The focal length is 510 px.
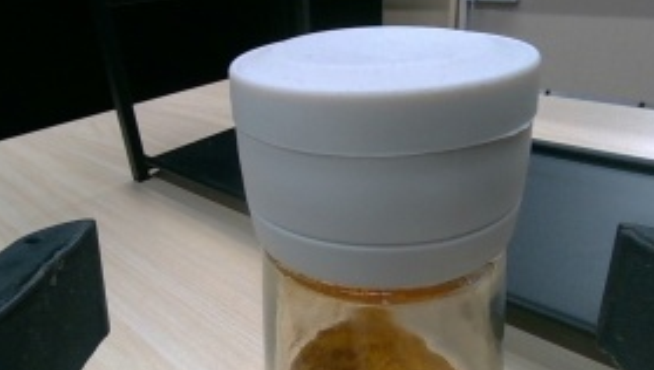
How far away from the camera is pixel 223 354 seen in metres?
0.249

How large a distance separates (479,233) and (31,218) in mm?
390

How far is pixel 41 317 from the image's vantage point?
0.070 m

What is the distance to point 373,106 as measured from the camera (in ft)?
0.278

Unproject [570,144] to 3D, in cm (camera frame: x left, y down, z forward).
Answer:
(-22.0, -3.7, 47.3)

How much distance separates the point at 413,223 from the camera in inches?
3.71

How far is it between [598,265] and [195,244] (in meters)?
0.248

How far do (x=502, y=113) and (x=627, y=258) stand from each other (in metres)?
0.032

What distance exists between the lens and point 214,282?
0.307 metres

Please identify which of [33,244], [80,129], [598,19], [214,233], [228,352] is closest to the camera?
[33,244]

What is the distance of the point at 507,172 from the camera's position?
9.8 centimetres

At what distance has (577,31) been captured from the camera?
5.064ft

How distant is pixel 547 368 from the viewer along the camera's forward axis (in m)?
0.233

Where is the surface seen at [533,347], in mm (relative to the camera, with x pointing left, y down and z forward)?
(-98, 78, 245)

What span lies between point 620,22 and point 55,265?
5.554ft

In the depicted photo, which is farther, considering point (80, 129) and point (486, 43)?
point (80, 129)

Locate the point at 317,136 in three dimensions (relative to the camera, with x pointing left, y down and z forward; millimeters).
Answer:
(2, -8, 89)

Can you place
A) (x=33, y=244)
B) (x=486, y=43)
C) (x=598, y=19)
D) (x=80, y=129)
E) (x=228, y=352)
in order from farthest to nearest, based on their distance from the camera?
(x=598, y=19)
(x=80, y=129)
(x=228, y=352)
(x=486, y=43)
(x=33, y=244)

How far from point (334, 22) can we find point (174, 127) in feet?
3.557

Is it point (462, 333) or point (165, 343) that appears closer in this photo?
point (462, 333)

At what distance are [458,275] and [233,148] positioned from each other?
0.393 metres

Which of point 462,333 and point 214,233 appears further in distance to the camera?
point 214,233

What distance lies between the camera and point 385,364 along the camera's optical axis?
4.30 inches
